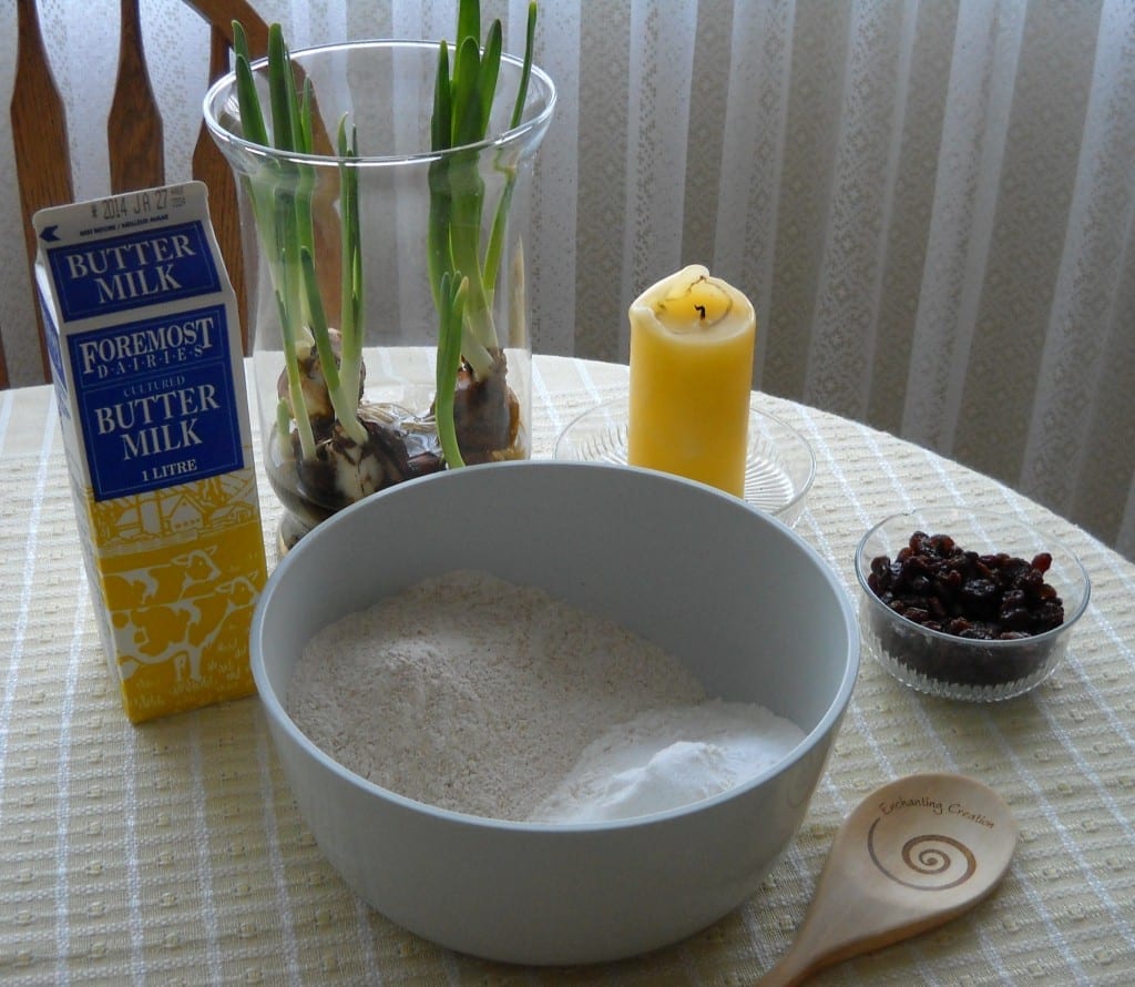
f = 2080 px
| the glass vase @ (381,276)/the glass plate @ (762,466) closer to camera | the glass vase |
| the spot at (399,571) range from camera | 0.928 m |
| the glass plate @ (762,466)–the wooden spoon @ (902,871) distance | 0.300 m |
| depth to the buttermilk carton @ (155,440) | 0.858 m |
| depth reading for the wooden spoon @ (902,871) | 0.847 m |
